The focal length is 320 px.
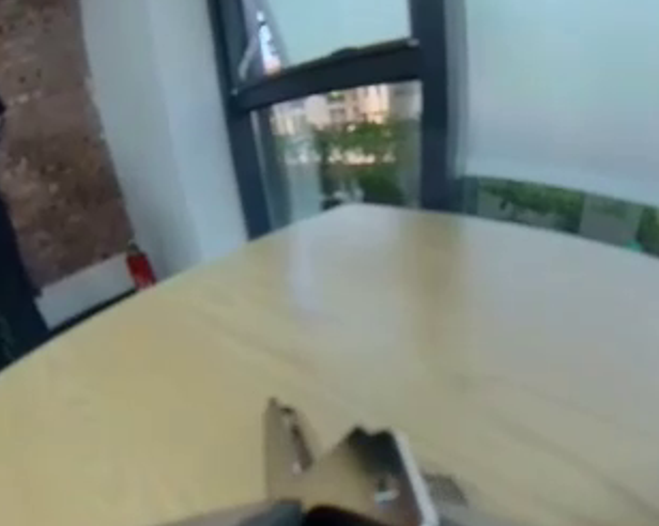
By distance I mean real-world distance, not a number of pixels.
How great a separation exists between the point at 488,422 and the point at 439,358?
0.195 feet

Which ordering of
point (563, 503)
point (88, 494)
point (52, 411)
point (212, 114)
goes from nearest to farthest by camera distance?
point (563, 503), point (88, 494), point (52, 411), point (212, 114)

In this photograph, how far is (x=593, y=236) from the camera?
29.33 inches

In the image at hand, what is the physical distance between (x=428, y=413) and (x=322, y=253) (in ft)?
0.878

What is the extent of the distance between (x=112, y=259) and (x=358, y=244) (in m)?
2.253

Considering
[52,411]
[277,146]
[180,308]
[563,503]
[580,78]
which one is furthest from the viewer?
[277,146]

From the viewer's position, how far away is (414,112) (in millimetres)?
955

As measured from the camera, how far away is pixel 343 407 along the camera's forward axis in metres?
0.172

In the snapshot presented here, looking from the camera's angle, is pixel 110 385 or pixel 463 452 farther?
pixel 110 385

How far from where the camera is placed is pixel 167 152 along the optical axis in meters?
1.275

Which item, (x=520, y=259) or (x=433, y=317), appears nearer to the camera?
(x=433, y=317)

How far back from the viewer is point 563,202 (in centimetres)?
75.6

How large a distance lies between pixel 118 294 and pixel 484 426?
252.7 cm

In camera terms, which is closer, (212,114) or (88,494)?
(88,494)

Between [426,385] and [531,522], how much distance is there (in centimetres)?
9.7

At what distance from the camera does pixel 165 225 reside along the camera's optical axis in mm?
1578

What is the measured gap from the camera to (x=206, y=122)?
1298 mm

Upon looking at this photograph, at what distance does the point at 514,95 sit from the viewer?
72.5 cm

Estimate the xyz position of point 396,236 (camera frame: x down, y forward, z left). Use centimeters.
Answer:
(-3.7, 43.1, -8.9)

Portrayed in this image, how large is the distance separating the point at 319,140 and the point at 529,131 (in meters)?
0.807

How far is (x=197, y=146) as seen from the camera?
129.5 cm

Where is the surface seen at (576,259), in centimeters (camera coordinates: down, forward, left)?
(-1.7, 32.3, -28.4)

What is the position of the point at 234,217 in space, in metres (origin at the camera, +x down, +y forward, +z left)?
(-0.216, 1.469, 0.429)
